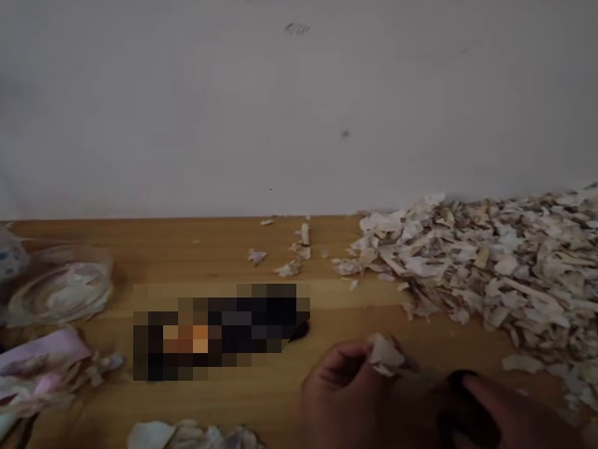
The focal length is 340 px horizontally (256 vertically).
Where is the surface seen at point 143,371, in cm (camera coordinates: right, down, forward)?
(-14.7, 18.3, 36.1)

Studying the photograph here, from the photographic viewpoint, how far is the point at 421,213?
51.4 centimetres

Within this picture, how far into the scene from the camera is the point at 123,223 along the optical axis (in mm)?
532

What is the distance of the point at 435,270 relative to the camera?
17.44 inches

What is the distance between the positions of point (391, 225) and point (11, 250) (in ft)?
1.545

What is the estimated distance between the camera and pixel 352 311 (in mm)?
413

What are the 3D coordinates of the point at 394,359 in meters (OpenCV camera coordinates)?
(0.079, 0.143, 0.292)

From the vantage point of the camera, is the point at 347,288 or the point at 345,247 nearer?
the point at 347,288

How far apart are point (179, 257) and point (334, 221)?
0.772 feet

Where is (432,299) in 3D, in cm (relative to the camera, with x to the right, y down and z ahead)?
(16.3, 11.8, 41.8)

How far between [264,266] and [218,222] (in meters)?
0.134

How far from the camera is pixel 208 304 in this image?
1.177 feet

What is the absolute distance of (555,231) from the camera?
1.476ft

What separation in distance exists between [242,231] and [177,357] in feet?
0.736

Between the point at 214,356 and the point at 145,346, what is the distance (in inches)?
2.64

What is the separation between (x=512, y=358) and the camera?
36.4cm

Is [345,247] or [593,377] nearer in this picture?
[593,377]

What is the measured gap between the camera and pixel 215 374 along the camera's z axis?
371mm

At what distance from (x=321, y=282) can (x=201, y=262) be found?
16.4 centimetres

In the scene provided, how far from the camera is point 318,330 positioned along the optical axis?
398 millimetres
